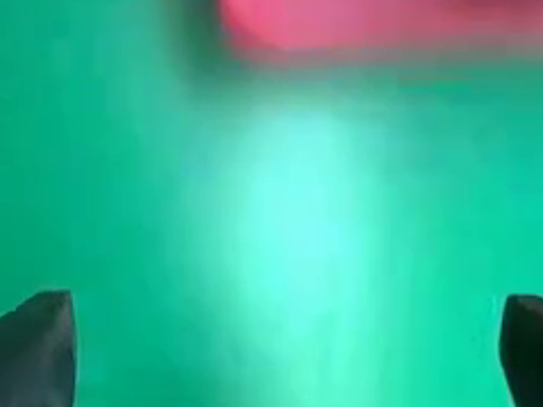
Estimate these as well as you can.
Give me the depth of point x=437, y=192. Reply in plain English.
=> Point x=437, y=192 appears at a camera distance of 27.3 centimeters.
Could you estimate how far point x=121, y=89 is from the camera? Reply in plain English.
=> The distance between the camera and point x=121, y=89 comes out to 25.6 centimeters.
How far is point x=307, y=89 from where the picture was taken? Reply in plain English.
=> The z-distance from the camera to point x=307, y=89 is 26.7 centimeters.
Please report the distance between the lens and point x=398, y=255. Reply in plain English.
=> Point x=398, y=255 sits 26.9 centimeters from the camera.
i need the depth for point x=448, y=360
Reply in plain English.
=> From the lens, point x=448, y=360 is about 26.9 centimeters away.
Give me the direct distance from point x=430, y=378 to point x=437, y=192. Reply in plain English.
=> Straight-line distance, point x=430, y=378 to point x=437, y=192: 6.7 centimeters.
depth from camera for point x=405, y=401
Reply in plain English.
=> The z-distance from the camera to point x=405, y=401 is 26.5 centimeters.
